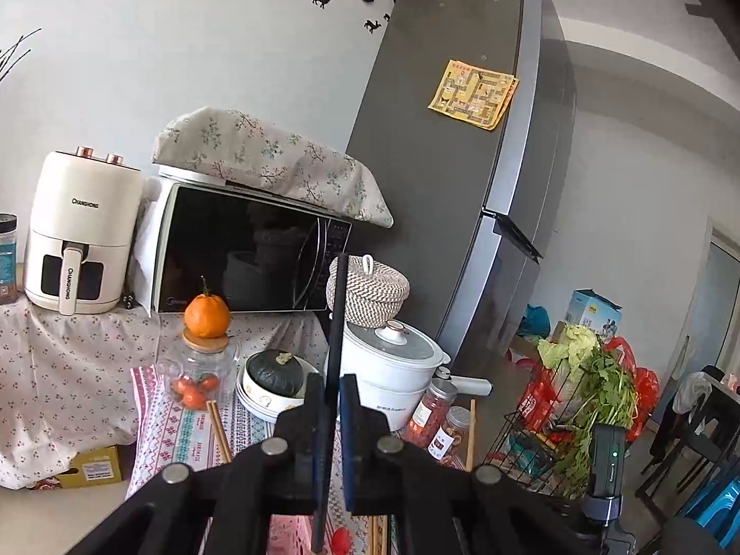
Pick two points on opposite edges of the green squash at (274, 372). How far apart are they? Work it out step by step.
Physical size: about 7.5 cm
Edges: (267, 390), (284, 351)
Apparent size = sqrt((284 - 267)^2 + (390 - 351)^2) = 43 px
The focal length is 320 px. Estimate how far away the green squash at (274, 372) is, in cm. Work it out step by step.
Distance = focal length * physical size / apparent size = 320 * 7.5 / 43 = 55.8 cm
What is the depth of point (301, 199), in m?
0.633
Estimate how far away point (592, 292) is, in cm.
99.1
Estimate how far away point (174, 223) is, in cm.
48.7
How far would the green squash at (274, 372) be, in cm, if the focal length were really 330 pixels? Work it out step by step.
Distance = focal length * physical size / apparent size = 330 * 7.5 / 43 = 57.6 cm
